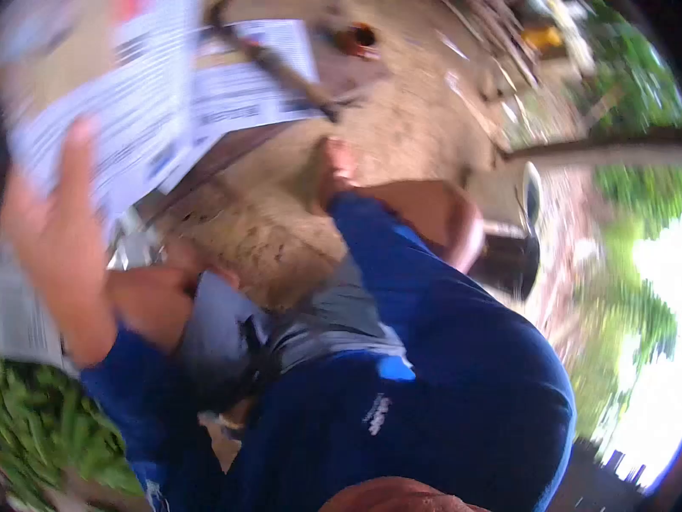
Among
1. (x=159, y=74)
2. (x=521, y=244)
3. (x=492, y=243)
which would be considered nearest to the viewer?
(x=159, y=74)

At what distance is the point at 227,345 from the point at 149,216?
0.273 meters

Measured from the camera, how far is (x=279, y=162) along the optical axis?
0.670 meters

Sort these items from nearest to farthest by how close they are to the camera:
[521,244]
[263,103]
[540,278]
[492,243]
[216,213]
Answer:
1. [263,103]
2. [216,213]
3. [521,244]
4. [492,243]
5. [540,278]

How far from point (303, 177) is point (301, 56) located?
352 millimetres

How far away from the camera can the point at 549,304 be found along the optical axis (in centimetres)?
221.6

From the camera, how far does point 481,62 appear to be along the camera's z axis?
121.6cm

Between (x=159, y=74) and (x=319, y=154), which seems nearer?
(x=159, y=74)

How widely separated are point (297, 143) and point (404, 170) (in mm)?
401

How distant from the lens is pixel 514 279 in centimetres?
91.2

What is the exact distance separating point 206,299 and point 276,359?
0.458 ft

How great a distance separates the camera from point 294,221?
735 millimetres

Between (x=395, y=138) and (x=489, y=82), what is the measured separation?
1.136m

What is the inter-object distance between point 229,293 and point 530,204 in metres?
1.170

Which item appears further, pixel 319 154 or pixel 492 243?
pixel 492 243

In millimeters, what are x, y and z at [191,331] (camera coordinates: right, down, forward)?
(-185, 94, 278)

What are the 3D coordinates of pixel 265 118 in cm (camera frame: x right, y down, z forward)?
(-13.7, -25.9, 43.1)

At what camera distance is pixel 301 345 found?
0.397 metres

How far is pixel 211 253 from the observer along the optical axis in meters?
0.627

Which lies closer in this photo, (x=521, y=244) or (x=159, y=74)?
(x=159, y=74)

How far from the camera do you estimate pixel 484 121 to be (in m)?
1.198

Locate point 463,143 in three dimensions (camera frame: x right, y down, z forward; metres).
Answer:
(0.603, -0.540, 1.088)

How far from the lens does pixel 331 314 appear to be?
1.490 ft
